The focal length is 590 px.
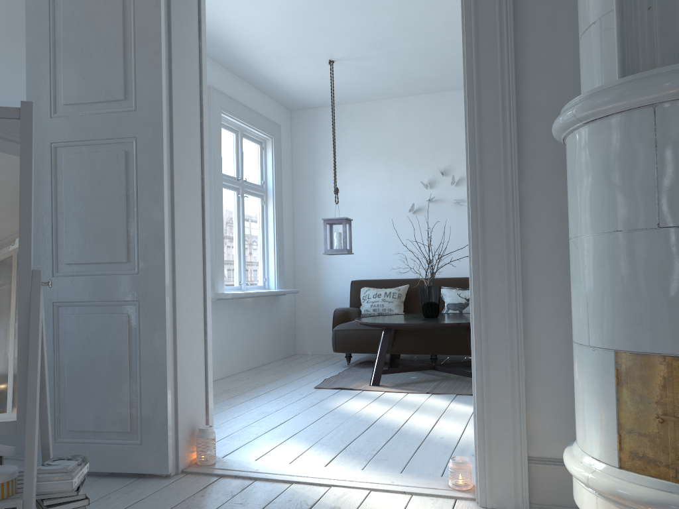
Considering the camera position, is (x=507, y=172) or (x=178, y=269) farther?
(x=178, y=269)

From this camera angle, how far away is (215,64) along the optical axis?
5.23 meters

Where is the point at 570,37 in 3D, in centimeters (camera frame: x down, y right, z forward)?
(-82, 83, 211)

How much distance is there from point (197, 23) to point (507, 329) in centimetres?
207

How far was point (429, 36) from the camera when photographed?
4.80 meters

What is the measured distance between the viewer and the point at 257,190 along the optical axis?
6003mm

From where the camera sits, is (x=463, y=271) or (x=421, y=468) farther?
(x=463, y=271)

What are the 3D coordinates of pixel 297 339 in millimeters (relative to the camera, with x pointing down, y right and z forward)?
(853, -483, 6738)

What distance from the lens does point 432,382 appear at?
467 cm

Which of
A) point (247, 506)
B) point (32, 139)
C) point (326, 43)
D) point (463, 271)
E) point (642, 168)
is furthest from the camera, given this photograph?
point (463, 271)

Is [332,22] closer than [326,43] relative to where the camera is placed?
Yes

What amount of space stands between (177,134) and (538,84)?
5.08 ft

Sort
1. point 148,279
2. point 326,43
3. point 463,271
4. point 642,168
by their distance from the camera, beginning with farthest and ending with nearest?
point 463,271 → point 326,43 → point 148,279 → point 642,168

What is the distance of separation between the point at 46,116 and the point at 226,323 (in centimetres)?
289

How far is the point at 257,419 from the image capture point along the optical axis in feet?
11.8

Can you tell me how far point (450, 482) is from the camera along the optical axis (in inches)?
90.6

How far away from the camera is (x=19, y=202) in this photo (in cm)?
202

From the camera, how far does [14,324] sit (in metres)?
1.98

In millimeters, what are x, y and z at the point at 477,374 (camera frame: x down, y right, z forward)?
(400, 505, 2147)

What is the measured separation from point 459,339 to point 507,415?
10.2 feet

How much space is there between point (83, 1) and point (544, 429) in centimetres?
264

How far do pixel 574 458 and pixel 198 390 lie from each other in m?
1.70

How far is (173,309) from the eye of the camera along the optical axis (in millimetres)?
2618
